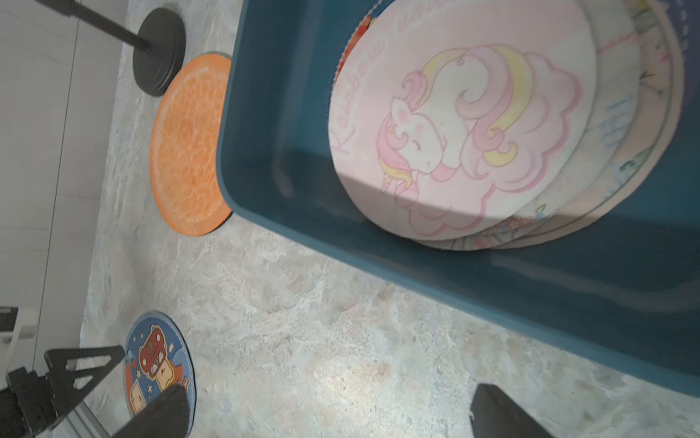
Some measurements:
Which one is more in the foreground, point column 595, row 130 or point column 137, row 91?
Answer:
point column 595, row 130
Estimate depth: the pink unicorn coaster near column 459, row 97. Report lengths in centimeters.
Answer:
22.4
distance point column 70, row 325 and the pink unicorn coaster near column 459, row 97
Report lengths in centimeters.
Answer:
81.4
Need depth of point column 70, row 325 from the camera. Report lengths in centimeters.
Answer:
60.0
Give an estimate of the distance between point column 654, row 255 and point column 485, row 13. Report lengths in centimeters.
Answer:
17.4
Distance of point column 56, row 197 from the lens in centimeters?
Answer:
53.6
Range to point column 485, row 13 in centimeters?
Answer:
21.7
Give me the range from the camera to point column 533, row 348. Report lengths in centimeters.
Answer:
21.9
